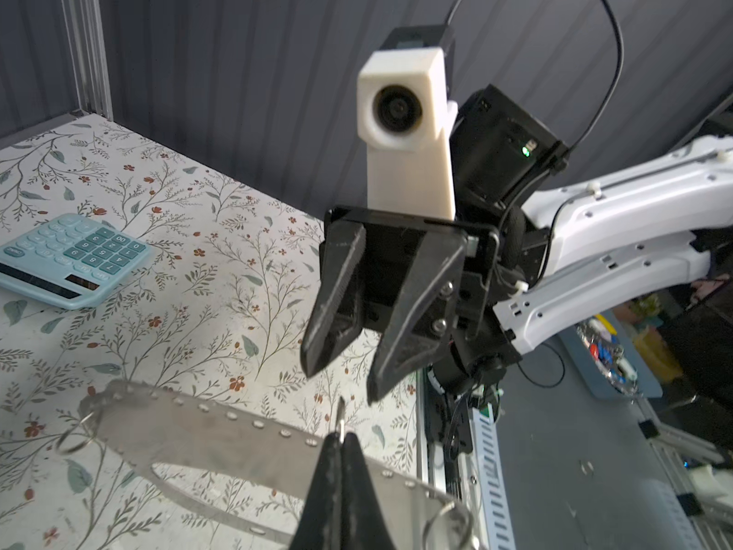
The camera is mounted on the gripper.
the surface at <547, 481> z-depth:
48 centimetres
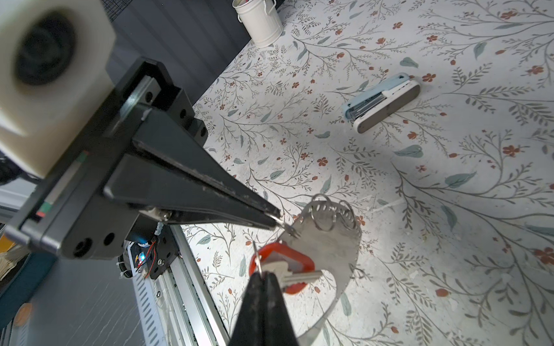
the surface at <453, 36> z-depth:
36 centimetres
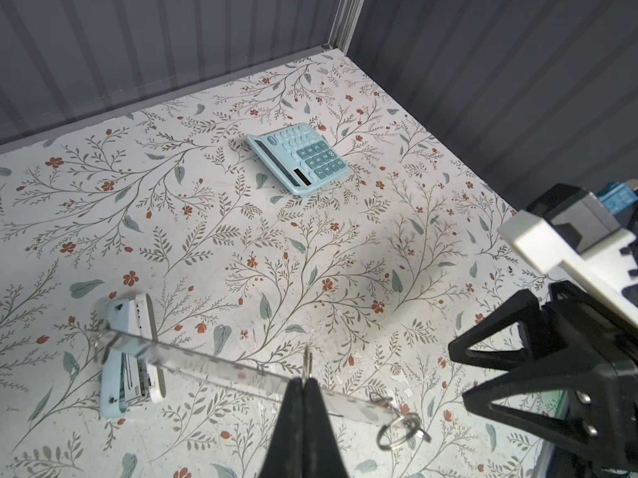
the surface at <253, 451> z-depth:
28 centimetres
